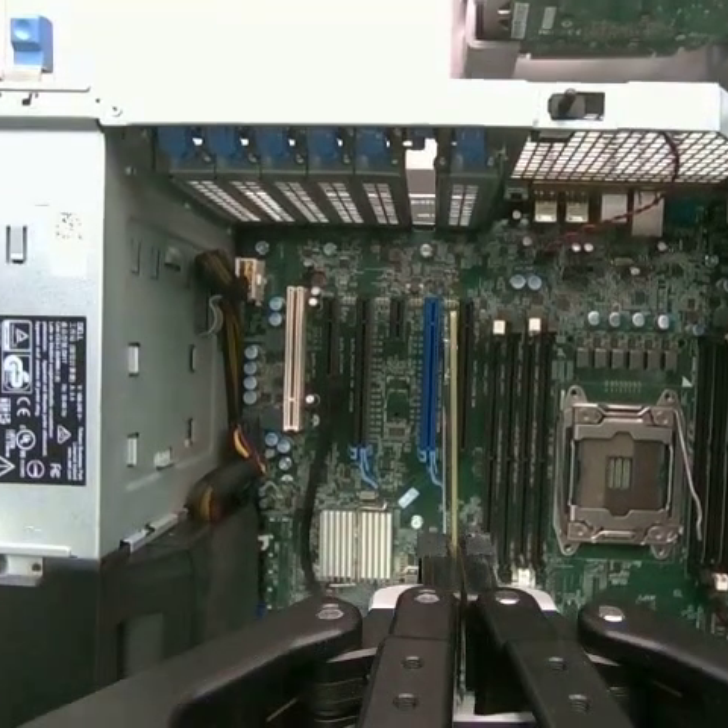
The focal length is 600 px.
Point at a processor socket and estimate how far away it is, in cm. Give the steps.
Location: (621, 454)
Edge pixels: (620, 543), (624, 404)
Size in pixels = √((624 - 620)² + (543 - 404)²) = 139 px
Real size ≈ 8.4 cm
Distance from the camera = focal length · real size / size in pixels = 600 · 8.4 / 139 = 36.3 cm
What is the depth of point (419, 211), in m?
0.319
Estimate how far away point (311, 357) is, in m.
0.365
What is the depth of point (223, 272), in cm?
30.0
